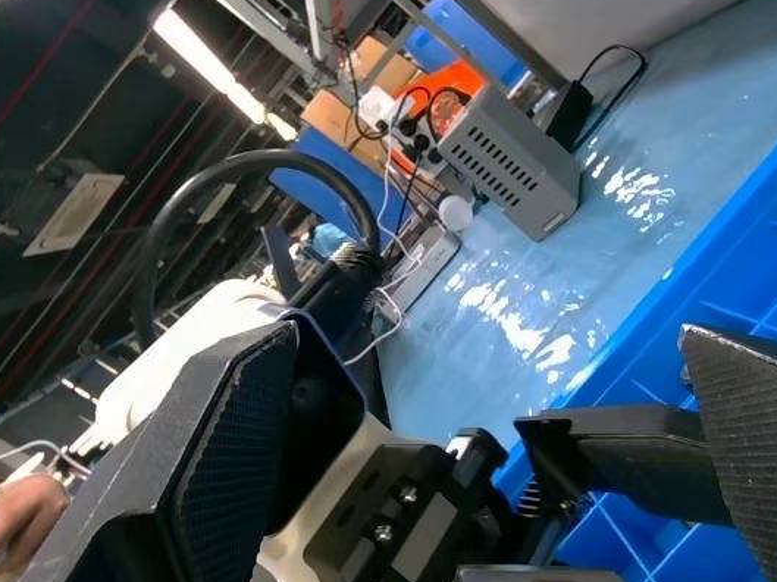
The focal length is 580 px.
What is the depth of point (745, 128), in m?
0.477
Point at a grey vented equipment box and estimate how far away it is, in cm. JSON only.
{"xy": [495, 147], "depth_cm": 66.7}
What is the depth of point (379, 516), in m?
0.134
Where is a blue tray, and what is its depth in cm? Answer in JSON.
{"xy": [763, 272], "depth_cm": 29.7}
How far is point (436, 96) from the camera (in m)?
1.077
